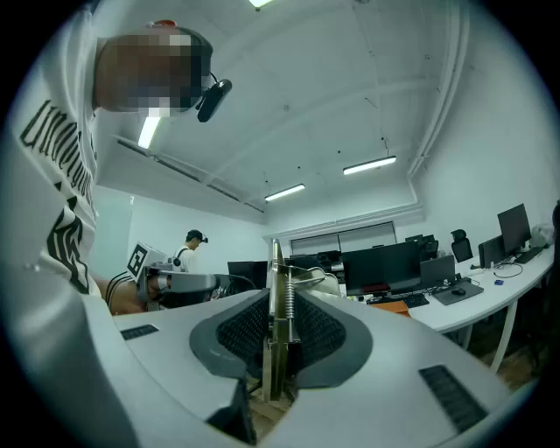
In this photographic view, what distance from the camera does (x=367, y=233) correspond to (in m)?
3.85

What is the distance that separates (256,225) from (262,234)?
398mm

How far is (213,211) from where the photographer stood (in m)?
3.52

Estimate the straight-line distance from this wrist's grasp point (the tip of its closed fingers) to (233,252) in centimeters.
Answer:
393.6

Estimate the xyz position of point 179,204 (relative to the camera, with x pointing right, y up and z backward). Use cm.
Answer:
(-246.2, 49.6, -270.2)

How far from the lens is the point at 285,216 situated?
4.99 m

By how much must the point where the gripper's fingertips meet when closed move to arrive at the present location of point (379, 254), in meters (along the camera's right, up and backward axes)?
(0.760, -0.175, -0.778)

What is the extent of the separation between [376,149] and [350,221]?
6.888 ft

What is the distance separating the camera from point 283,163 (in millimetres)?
3212

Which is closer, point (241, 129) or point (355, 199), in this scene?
point (241, 129)

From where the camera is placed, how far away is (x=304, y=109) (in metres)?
1.83

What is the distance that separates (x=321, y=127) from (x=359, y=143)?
3.530 feet

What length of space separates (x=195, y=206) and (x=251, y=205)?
2266mm

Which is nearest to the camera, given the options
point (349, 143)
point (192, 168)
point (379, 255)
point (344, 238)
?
point (379, 255)

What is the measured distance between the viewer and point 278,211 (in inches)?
203.65

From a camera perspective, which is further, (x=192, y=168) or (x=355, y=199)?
(x=355, y=199)

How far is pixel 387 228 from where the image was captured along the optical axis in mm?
3530

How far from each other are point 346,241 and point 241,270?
3524mm

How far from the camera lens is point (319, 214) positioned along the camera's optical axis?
4.35 meters

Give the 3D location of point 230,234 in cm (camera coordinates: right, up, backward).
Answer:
(-154.9, -30.1, -380.8)

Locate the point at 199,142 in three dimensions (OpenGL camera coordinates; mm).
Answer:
(-1758, 1750, -2261)

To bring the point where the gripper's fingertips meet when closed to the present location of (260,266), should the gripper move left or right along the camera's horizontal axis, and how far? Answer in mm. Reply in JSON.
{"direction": "left", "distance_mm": 264}

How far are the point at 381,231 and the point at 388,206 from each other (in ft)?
2.64

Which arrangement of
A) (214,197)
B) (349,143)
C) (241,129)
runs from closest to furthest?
(241,129), (349,143), (214,197)

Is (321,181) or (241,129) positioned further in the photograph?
(321,181)

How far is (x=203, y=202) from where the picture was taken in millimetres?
3297

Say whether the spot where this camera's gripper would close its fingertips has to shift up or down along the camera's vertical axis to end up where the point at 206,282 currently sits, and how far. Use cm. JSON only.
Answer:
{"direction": "down", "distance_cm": 3.7}
